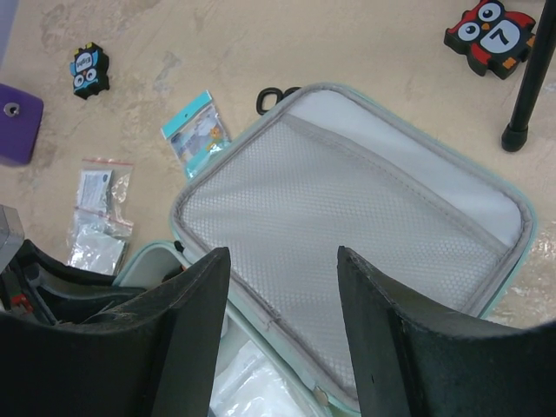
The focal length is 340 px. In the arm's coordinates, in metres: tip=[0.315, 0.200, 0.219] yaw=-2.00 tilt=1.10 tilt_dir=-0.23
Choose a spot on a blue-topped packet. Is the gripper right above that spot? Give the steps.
Blue-topped packet: pixel (195, 134)
Going straight down, the gripper lands at: (356, 267)
Offset right in the picture ≈ -0.176 m
Offset up in the picture ≈ 0.155 m
Picture right, in the arm's axes = (cos(yaw), sin(yaw)) = (cos(-2.00), sin(-2.00)) = (-0.416, -0.909)
Picture up, in the arm's axes = (-sin(yaw), cos(yaw)) = (0.909, -0.416)
Move = offset right × picture right + offset up × picture up = -0.176 × (-0.416, -0.909) + 0.155 × (0.909, -0.416) = (0.214, 0.096) m
New position = tip + move = (0.315, 0.200) + (0.214, 0.096) = (0.529, 0.296) m
Distance to move = √(0.214² + 0.096²) = 0.235 m
Lined up (within 0.02 m)? 0.235 ≥ 0.02, so no
